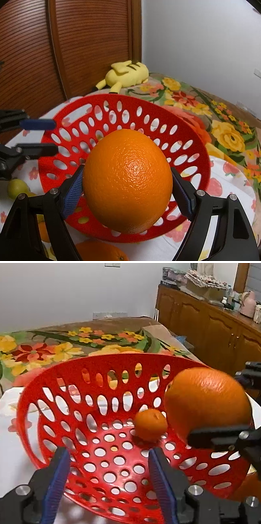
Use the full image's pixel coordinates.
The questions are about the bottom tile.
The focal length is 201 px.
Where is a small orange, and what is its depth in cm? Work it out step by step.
Pixel: (150, 426)
Endpoints: (139, 439), (160, 411)
Span in the image = √((160 - 139)² + (439 - 411)²) = 35 px
Physical span ≈ 4.5 cm
Depth = focal length · physical span / span in the image = 201 · 4.5 / 35 = 25.8 cm
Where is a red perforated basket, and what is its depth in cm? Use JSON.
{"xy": [34, 395], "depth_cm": 19.2}
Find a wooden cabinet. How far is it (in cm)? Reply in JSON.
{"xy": [216, 329], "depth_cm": 140.3}
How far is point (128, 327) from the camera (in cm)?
130.4
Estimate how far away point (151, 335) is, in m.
1.25
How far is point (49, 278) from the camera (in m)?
1.54
